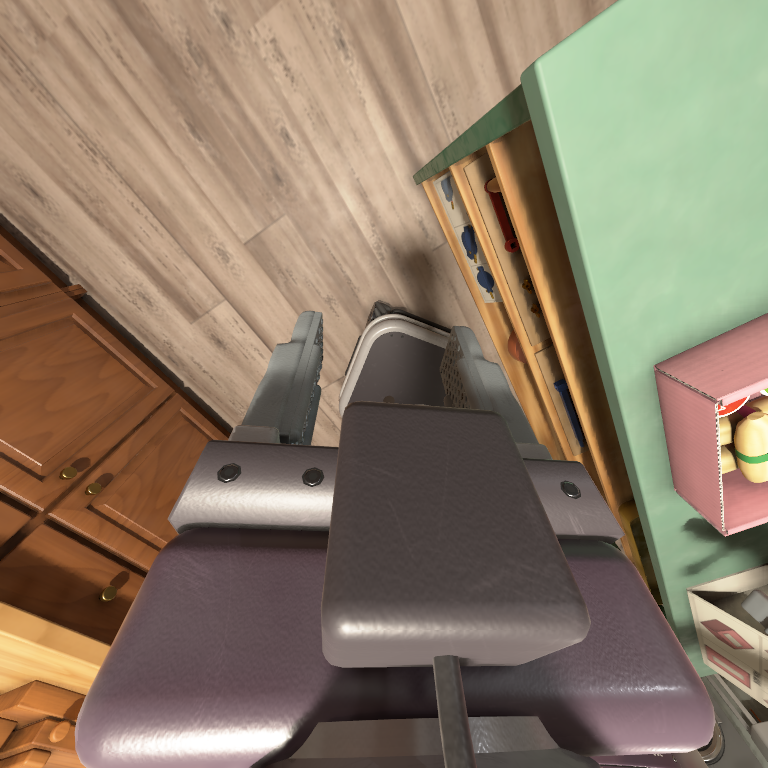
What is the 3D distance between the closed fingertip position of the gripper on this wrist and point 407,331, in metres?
0.82

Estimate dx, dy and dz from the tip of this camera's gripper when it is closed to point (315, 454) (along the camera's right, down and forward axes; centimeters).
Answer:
(-1.7, 3.8, -8.5)

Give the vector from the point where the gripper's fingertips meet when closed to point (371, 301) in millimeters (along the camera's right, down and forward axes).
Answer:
(-48, -291, 1000)

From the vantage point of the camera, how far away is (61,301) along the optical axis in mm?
956

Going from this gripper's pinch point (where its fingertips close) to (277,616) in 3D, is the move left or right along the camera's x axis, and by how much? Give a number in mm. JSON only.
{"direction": "left", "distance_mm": 17}

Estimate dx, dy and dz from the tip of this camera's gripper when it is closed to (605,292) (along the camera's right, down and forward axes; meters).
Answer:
(0.223, -0.071, 0.152)

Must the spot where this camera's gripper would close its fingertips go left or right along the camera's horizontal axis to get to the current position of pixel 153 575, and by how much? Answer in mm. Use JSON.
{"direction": "left", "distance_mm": 39}

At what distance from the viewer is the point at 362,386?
41.41 inches

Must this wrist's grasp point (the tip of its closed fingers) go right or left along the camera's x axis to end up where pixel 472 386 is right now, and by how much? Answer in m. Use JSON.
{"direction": "right", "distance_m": 0.033}

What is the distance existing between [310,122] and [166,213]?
54.1 cm

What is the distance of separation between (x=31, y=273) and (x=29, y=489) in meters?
0.66

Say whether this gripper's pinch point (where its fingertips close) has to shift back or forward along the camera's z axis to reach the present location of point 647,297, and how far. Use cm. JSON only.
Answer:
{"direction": "forward", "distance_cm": 15.6}

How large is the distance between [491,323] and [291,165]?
0.84m

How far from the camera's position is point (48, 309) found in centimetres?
91.0

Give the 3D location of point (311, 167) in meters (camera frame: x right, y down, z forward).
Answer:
(-0.225, -0.671, 0.948)

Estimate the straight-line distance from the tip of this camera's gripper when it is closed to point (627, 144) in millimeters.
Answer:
280

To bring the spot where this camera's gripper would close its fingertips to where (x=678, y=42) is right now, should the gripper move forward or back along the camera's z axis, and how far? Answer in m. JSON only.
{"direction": "forward", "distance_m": 0.065}

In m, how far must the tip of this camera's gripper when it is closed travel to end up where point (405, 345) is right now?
0.84

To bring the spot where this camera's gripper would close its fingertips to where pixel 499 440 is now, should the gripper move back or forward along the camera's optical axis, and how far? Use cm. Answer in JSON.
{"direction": "back", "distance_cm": 10.4}

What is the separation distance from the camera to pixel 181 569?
0.05m
